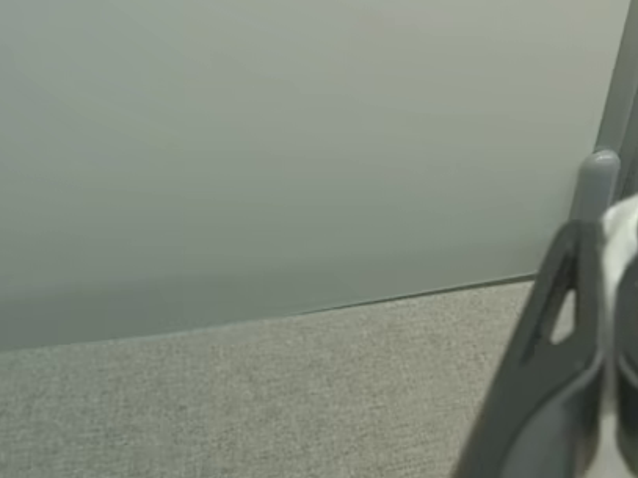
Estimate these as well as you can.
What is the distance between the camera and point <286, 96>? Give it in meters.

It's 0.50 m away.

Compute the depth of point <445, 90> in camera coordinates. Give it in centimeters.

Approximately 51 cm.

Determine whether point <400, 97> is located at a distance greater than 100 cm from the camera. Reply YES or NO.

NO

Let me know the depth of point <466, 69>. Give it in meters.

The camera is 0.50 m from point <466, 69>.

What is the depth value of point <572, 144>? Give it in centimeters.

I'd estimate 55 cm.

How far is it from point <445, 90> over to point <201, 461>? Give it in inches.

Around 12 in, point to point.

